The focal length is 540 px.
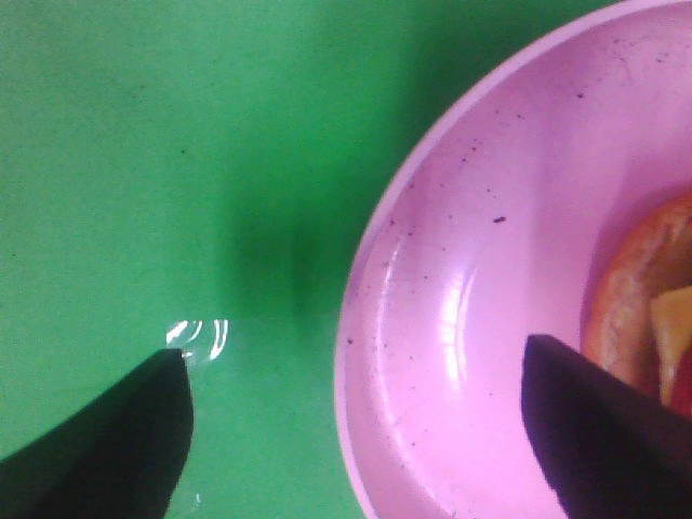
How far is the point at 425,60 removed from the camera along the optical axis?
15.7 cm

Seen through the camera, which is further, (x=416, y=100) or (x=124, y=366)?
(x=416, y=100)

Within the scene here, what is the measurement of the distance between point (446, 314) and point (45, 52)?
0.136 metres

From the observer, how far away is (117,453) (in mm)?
97

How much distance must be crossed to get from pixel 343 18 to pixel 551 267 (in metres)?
0.099

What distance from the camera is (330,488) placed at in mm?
189

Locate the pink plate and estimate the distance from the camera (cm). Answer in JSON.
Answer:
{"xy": [464, 271], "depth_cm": 16.9}

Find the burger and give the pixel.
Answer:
(627,282)

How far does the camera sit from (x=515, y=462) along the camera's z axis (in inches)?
7.23

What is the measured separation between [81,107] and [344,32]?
2.96 inches

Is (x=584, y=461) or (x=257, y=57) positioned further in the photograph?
(x=257, y=57)

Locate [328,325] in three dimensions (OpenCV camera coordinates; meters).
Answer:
(-0.006, 0.028, 0.174)

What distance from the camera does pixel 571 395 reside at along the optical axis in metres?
0.101

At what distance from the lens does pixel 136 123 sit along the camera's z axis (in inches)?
5.98

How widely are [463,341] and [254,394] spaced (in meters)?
0.070

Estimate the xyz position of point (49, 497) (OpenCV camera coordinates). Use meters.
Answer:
(-0.041, 0.036, 0.076)

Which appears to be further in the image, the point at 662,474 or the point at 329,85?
the point at 329,85

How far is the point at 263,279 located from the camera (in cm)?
16.7

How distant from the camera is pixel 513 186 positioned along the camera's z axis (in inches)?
6.44
